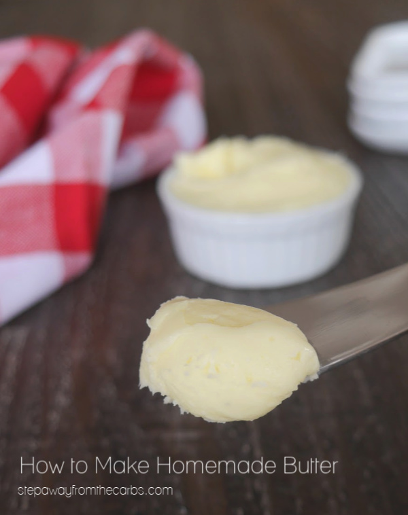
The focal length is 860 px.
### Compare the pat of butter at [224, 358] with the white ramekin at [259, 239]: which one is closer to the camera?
the pat of butter

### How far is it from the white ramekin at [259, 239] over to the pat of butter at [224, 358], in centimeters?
~11.4 centimeters

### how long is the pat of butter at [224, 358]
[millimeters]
~51 millimeters

